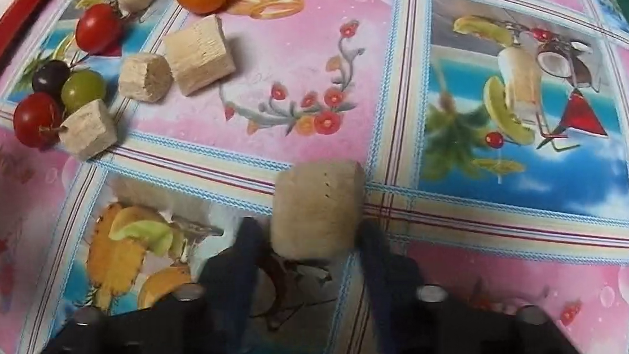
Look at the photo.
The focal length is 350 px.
Subtracting the camera distance of the beige cut chunk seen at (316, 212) from that of the red tomato seen at (100, 26), is the result negative or positive? Positive
If the red tomato seen at (100, 26) were nudged toward the picture's centre line, which way would it travel, left or right? Right
Sweeping upward from the bottom border of the picture, would the red tomato seen at (100, 26) be reached after the beige cut chunk? Yes
Seen from the camera, which direction should I sweep my arm to get from the beige cut chunk over to the red tomato seen at (100, 26): right or left? Left
If the red tomato seen at (100, 26) and the beige cut chunk were lined up directly in front of the lens without changing how far each is from it, which would stay fully visible, the beige cut chunk or the red tomato seen at (100, 26)? The beige cut chunk
